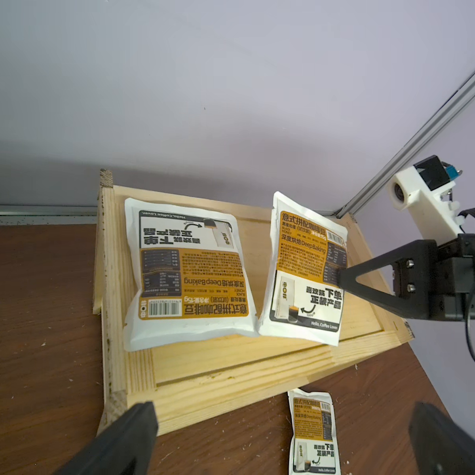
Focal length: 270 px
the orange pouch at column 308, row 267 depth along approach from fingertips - 15.1cm
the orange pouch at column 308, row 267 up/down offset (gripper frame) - 3.7cm down
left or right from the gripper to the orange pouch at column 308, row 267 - Right
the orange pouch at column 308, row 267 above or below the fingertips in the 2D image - Above
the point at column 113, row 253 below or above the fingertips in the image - Above
